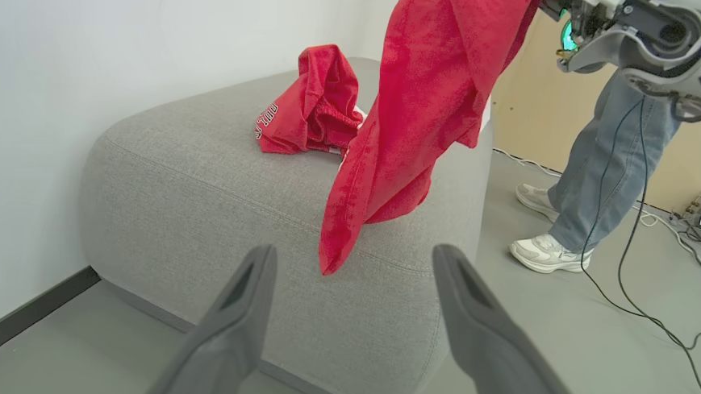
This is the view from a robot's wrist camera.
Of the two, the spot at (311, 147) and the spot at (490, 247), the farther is the spot at (490, 247).
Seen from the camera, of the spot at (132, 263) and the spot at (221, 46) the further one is the spot at (221, 46).
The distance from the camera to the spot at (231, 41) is 0.763m.
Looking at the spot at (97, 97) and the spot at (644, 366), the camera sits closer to the spot at (97, 97).
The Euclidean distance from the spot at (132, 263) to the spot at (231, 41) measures 0.458m.
